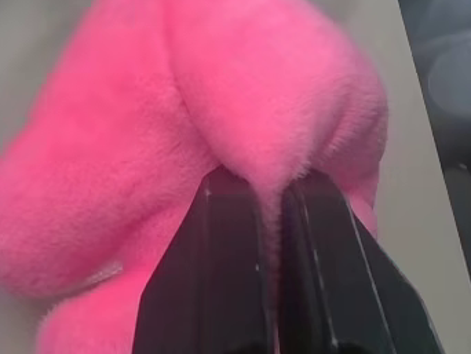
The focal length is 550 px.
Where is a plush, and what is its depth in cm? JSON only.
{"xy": [200, 66], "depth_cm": 9.6}
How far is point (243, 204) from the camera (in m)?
0.073
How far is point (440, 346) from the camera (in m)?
0.060
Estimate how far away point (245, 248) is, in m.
0.067
